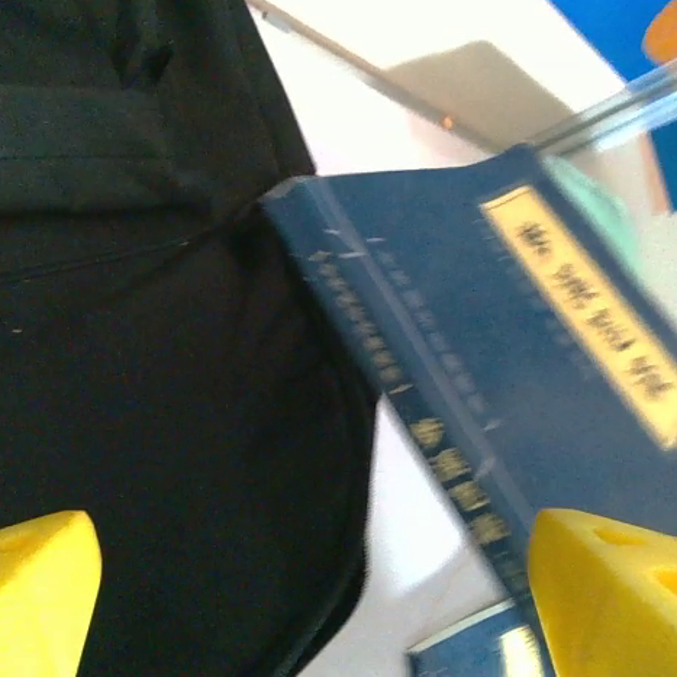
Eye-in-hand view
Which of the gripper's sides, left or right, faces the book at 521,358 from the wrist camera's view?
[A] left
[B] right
[B]
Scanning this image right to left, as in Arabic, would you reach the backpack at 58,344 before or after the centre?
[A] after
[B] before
[A]
